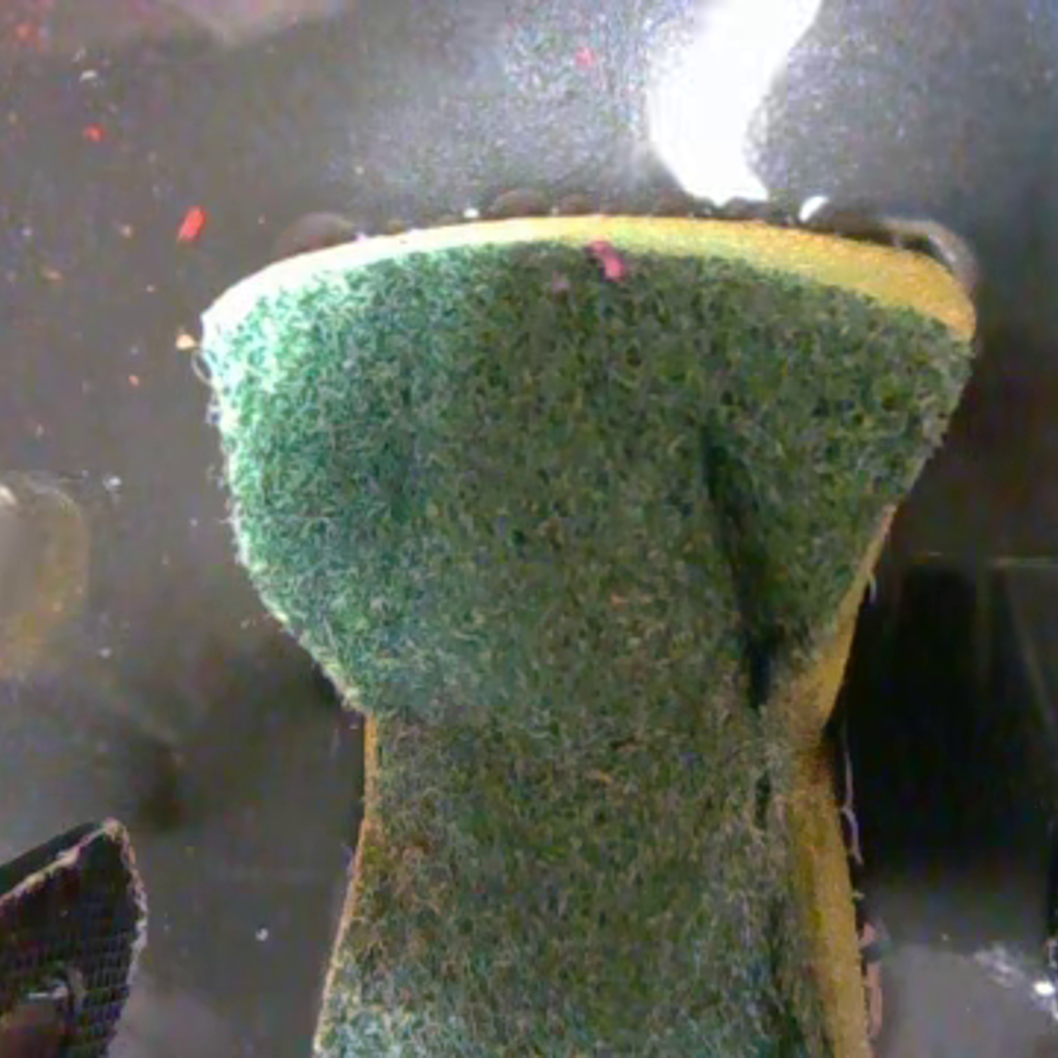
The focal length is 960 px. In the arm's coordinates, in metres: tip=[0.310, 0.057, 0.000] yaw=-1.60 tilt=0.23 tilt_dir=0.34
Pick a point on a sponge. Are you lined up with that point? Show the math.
Sponge: at (583, 421)
Going straight down, the gripper lands at: (588, 875)
Offset right in the picture ≈ 0.000 m
Offset up in the picture ≈ 0.046 m
Picture right, in the arm's axes = (cos(yaw), sin(yaw)) = (cos(-1.60), sin(-1.60)) = (-0.029, -1.000)
Picture up, in the arm's axes = (-sin(yaw), cos(yaw)) = (1.000, -0.029)
Move = offset right * picture right + offset up * picture up = 0.000 * (-0.029, -1.000) + 0.046 * (1.000, -0.029) = (0.046, -0.001) m
New position = tip + move = (0.310, 0.057) + (0.046, -0.001) = (0.356, 0.056) m
Length of the move = sqrt(0.046^2 + (-0.001)^2) = 0.046 m
Lined up (within 0.02 m)? 0.046 >= 0.02, so no
